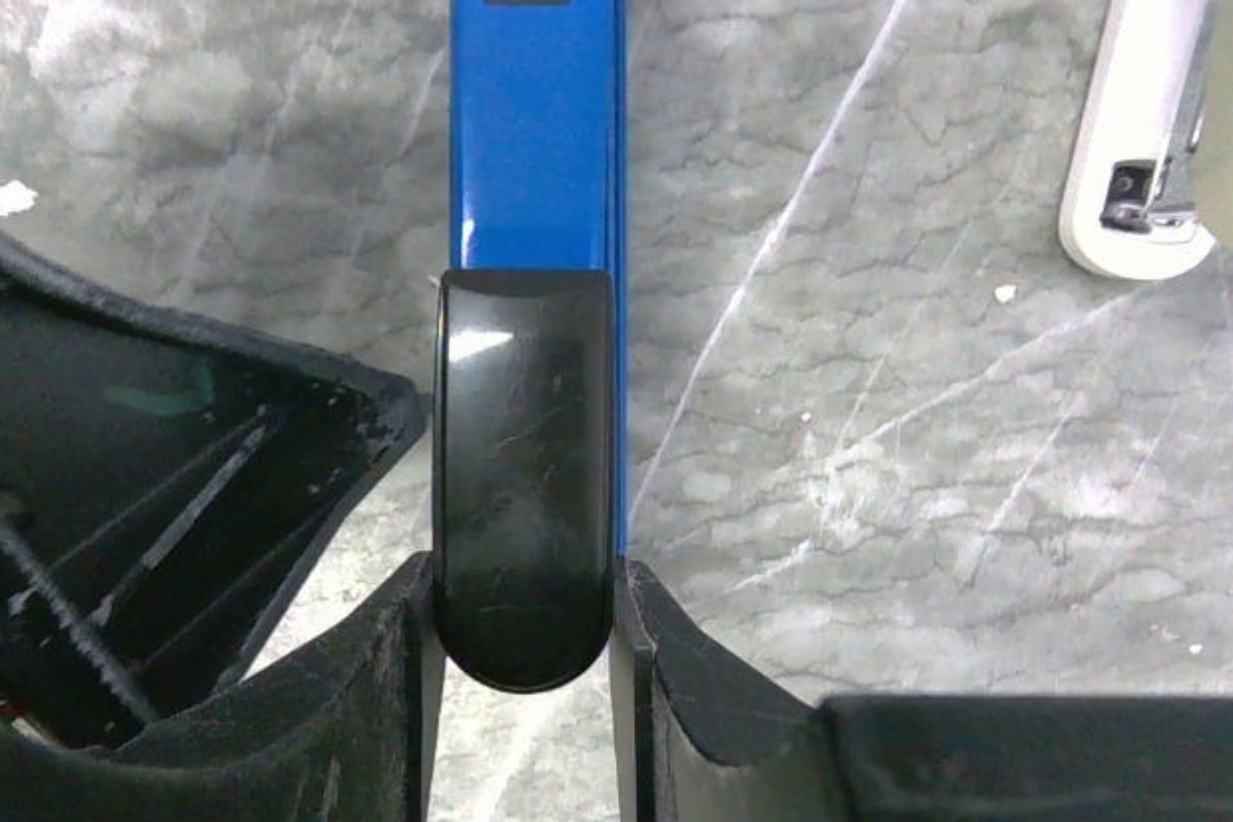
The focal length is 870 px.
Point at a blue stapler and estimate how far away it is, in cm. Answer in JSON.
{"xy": [533, 160], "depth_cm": 12.9}
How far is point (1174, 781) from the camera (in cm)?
3.2
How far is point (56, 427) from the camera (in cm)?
10.9
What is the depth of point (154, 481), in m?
0.122
